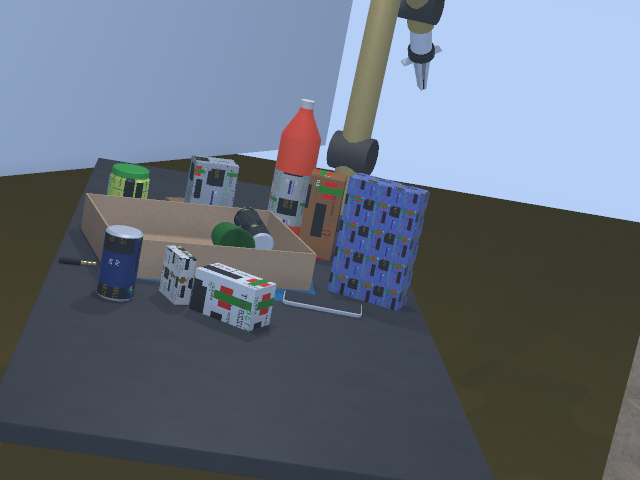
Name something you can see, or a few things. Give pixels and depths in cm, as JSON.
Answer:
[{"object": "can", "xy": [254, 227], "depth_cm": 273.5}, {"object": "box", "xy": [378, 241], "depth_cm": 260.4}]

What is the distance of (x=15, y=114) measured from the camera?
5.801 meters

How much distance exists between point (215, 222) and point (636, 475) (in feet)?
4.316

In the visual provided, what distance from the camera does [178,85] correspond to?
6.651 meters

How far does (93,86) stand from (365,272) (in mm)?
3778

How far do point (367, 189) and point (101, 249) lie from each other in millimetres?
520

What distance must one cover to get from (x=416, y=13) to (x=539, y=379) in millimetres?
1729

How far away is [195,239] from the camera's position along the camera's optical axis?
282.6 cm

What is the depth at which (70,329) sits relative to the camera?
218.5 cm

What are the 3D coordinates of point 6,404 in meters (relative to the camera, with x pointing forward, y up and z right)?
(1.858, -0.227, -0.432)

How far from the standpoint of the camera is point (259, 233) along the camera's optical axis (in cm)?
271.0

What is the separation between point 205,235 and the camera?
284.9cm

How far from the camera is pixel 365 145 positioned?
3093mm

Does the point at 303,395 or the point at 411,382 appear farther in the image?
the point at 411,382

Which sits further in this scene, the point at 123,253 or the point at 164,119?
the point at 164,119

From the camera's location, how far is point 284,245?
277.9 centimetres

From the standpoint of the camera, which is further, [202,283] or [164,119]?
[164,119]

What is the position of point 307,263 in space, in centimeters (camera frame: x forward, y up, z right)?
(261.7, -4.6, -2.4)
